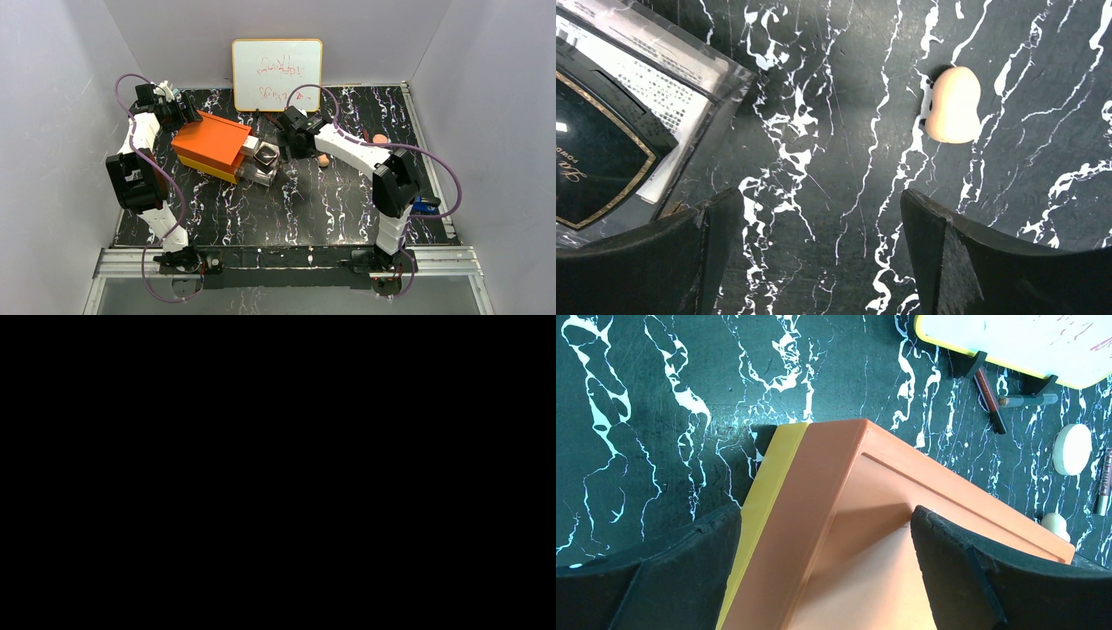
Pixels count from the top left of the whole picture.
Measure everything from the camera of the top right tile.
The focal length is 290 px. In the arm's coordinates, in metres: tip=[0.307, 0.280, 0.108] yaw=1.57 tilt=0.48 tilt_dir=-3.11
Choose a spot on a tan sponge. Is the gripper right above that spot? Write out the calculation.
Tan sponge: at (950, 105)
Where the gripper would land: (825, 137)
Error right in the picture ≈ 0.090 m
Error up in the picture ≈ 0.032 m
Picture right, in the arm's axes = (cos(yaw), sin(yaw)) = (cos(1.57), sin(1.57)) = (0.001, 1.000)
Picture up, in the arm's axes = (-sin(yaw), cos(yaw)) = (-1.000, 0.001)
Move = error right × picture right + error up × picture up = 0.090 × (0.001, 1.000) + 0.032 × (-1.000, 0.001) = (-0.032, 0.090) m
Target = tip + move = (0.307, 0.280) + (-0.032, 0.090) = (0.275, 0.370) m
Length of the move = √((-0.032)² + 0.090²) = 0.096 m
Lined up (within 0.02 m)? 0.096 ≥ 0.02, so no
